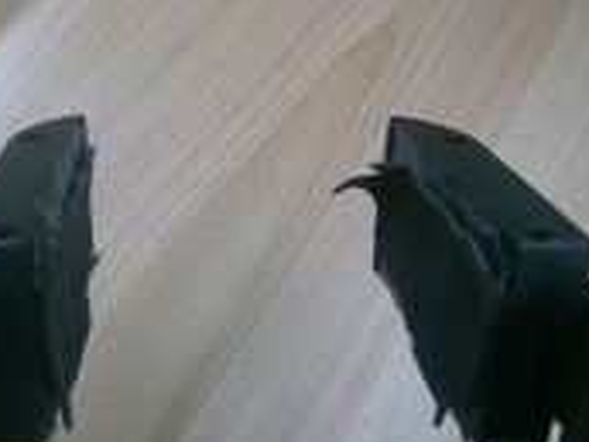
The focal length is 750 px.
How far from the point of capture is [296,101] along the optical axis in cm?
18.5

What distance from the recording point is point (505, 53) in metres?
0.21

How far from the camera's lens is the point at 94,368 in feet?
0.49

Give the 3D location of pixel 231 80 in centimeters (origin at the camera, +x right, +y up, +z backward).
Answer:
(-1.6, 3.5, -18.3)

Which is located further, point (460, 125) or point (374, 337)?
point (460, 125)

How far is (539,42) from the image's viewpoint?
21.2 centimetres

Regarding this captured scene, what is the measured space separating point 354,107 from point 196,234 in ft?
0.17

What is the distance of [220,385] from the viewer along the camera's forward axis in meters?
0.15

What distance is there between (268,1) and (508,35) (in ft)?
0.22

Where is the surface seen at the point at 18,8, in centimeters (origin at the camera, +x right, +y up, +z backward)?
(-6.9, 5.3, -17.5)

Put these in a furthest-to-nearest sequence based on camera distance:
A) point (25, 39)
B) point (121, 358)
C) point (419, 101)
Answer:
1. point (419, 101)
2. point (25, 39)
3. point (121, 358)

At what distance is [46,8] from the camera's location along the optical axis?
17.7cm

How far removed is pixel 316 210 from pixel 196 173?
2.9 cm

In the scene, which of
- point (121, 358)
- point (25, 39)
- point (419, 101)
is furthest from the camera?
point (419, 101)

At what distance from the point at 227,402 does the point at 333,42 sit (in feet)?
0.32

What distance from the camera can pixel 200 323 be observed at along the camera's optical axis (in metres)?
0.16

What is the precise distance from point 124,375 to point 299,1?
0.11 metres

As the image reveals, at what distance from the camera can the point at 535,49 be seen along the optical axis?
0.690 feet

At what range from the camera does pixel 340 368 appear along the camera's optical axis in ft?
0.54

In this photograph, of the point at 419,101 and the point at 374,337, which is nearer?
the point at 374,337

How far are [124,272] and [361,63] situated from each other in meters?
0.08

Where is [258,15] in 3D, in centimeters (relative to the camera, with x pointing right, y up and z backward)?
(-1.0, 5.4, -19.2)

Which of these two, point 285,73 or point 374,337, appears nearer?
point 374,337
